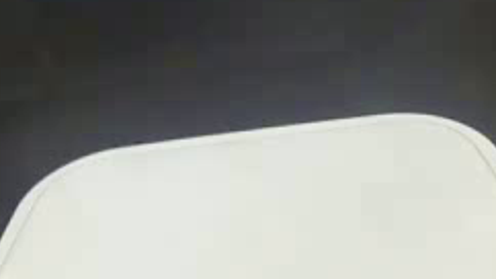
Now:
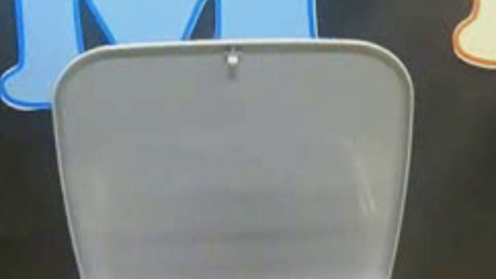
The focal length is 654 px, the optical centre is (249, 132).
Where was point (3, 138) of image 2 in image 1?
out of view
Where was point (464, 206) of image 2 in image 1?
out of view
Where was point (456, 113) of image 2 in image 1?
out of view
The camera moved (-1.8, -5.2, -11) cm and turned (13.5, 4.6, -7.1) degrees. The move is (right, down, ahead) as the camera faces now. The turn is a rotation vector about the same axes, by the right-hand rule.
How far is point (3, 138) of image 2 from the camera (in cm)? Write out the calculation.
Match in image 1: out of view, so can't triangulate
Depth by eye ≈ 62.8 cm
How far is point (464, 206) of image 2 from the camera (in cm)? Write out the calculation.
Match in image 1: out of view, so can't triangulate
Depth by eye ≈ 68.9 cm
